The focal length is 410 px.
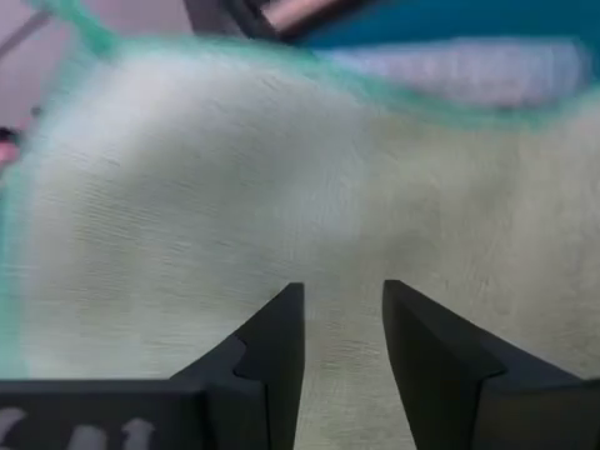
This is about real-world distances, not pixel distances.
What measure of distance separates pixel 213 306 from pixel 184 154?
0.062 meters

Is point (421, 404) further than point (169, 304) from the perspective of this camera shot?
No

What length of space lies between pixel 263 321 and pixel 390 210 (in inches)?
3.52

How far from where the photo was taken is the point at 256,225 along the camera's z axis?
0.164 meters

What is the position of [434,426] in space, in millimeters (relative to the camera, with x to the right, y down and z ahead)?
(25, 37, 73)

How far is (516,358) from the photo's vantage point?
6.3 centimetres

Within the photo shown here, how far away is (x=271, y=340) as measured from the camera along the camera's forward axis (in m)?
0.071

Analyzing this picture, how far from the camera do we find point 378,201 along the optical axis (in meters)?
0.156

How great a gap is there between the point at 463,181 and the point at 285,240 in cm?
7.1

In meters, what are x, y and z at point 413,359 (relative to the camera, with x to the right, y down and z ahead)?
(0.023, 0.028, 0.082)

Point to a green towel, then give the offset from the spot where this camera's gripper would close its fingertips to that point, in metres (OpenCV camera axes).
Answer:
(274,188), offset (-0.021, -0.035, 0.053)

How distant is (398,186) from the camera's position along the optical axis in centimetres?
15.4

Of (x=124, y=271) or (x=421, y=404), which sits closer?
(x=421, y=404)

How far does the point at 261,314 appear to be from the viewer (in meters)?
0.084

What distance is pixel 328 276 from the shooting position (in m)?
0.160

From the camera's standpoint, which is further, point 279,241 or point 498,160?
point 279,241

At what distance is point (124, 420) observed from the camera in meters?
0.036

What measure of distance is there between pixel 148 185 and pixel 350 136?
0.081m
